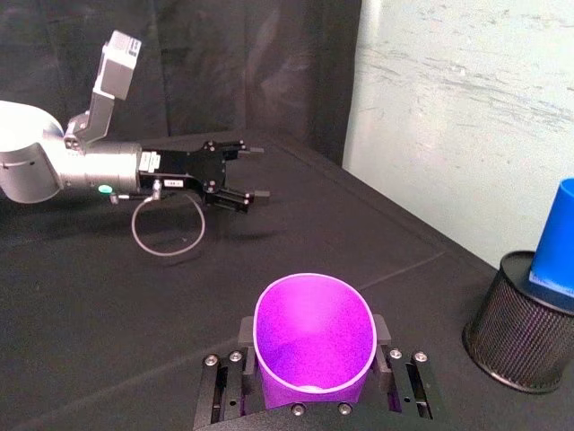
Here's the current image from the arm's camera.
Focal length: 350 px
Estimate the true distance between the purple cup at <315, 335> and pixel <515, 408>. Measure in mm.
250 mm
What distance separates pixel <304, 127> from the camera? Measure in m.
0.963 m
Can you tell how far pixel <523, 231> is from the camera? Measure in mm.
686 mm
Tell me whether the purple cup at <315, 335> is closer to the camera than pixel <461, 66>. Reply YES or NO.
YES
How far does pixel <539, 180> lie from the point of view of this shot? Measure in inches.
25.2 in
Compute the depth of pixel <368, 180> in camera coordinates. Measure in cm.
108.4 cm
